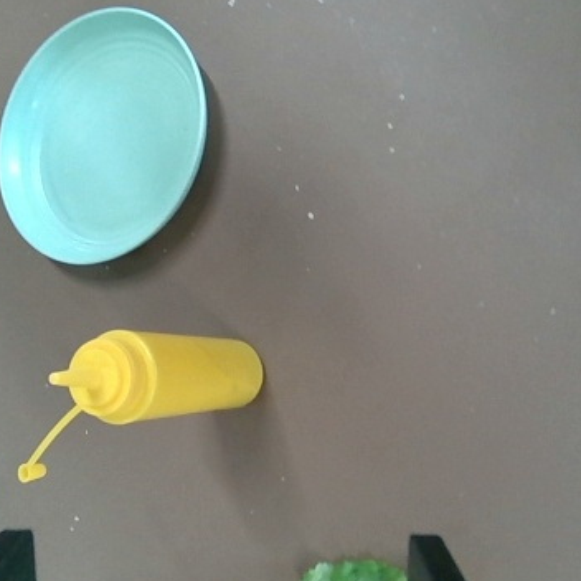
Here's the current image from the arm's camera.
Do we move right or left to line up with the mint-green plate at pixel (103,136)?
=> left
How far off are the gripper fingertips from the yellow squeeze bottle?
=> ~0.156 metres
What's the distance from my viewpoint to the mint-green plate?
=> ~0.508 metres
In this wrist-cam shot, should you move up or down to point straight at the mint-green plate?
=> up
